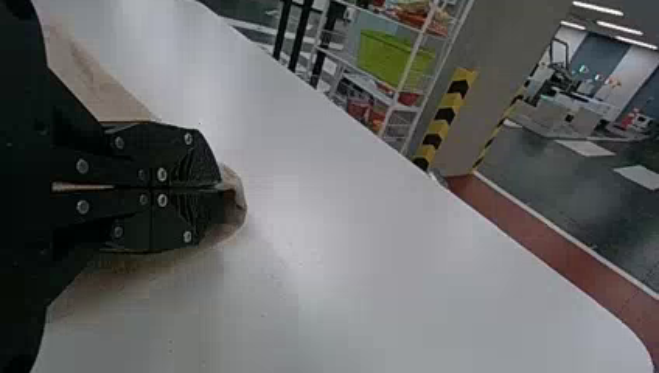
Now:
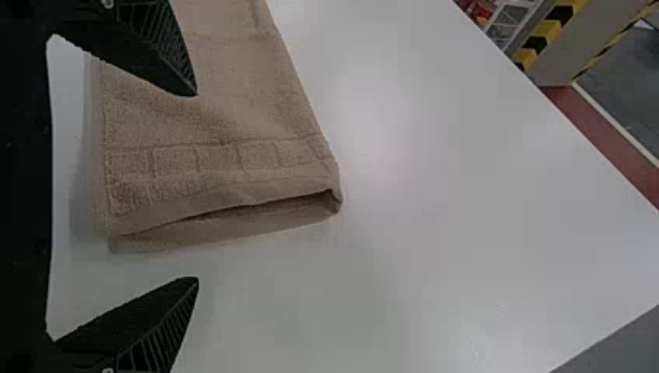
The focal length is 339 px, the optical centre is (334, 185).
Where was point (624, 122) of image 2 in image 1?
[524, 200]
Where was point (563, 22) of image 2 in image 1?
[449, 121]
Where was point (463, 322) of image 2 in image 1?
out of view
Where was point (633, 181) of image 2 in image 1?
[549, 252]
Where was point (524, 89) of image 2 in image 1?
[389, 159]
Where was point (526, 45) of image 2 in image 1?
[425, 142]
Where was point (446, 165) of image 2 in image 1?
[254, 260]
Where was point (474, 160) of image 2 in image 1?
[306, 247]
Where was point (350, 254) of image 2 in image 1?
out of view
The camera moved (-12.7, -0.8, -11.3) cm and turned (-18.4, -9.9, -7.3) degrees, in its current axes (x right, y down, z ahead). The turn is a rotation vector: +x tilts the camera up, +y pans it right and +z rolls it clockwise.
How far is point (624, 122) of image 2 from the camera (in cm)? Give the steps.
Same point in image 1: (524, 200)
Lens distortion: small
Without the rotation = (524, 200) rotated by (18.4, 9.9, 7.3) degrees = (621, 116)
Parallax in y = 116 - 122 = -6 px, too small to triangulate
Depth: about 258.5 cm
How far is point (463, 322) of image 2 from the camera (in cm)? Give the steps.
Same point in image 1: out of view, so can't triangulate
Depth: about 24.2 cm
